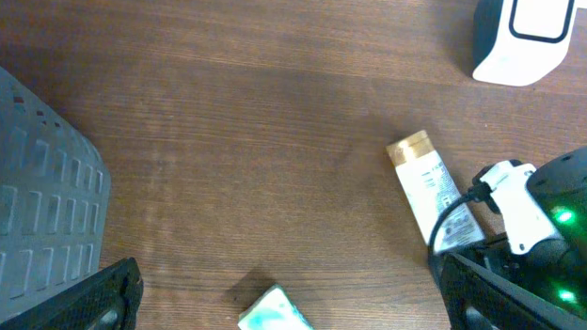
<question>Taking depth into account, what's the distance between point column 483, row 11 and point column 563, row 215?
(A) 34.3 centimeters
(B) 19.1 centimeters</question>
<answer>A</answer>
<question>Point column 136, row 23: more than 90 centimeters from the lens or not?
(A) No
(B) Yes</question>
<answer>A</answer>
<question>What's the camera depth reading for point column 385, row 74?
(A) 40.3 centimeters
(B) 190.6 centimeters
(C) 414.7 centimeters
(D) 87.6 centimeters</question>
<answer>A</answer>
